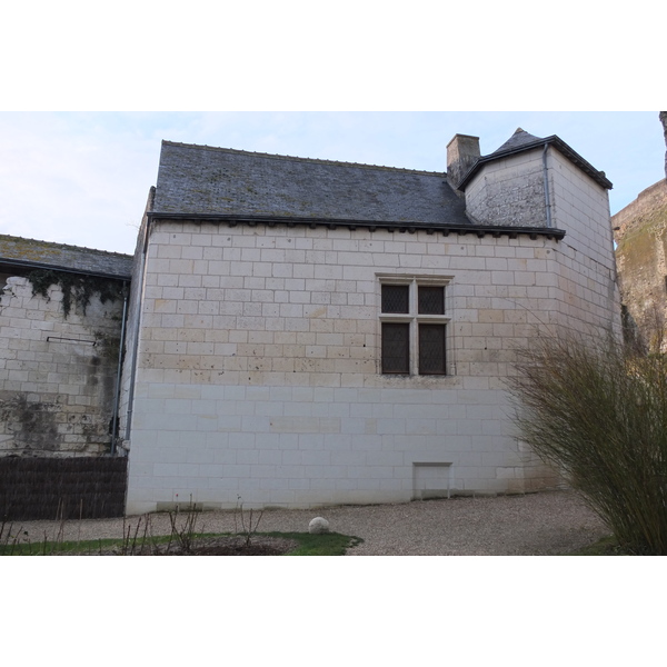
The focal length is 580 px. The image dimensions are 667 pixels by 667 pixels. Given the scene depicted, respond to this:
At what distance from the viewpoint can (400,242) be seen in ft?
33.4

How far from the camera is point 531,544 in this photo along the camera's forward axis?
6.33 metres

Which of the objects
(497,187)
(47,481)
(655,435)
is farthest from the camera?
(497,187)

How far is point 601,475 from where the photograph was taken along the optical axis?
5.18m

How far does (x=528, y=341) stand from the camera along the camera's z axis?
984 centimetres

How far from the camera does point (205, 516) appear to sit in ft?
28.5

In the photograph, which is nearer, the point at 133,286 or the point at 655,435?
the point at 655,435

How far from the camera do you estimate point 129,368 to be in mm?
11391

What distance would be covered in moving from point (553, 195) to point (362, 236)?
377 centimetres

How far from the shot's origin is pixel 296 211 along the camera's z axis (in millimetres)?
10656

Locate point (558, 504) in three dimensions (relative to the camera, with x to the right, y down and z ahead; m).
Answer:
(3.25, 2.46, 8.43)

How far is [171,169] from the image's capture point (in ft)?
37.6

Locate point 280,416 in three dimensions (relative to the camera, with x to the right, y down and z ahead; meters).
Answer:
(-0.85, 1.33, 9.41)

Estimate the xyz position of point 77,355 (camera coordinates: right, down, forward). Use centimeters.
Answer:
(-556, 47, 1266)

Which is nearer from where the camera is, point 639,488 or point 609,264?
point 639,488

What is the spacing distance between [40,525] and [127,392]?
11.4 ft

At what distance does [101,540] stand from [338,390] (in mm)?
4155

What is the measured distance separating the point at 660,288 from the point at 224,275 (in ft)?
73.0

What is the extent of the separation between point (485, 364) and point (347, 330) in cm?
240

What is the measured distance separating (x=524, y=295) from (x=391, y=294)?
229 cm

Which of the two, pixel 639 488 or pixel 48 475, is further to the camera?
pixel 48 475

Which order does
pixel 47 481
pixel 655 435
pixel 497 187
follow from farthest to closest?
pixel 497 187
pixel 47 481
pixel 655 435

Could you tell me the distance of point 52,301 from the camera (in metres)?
12.6
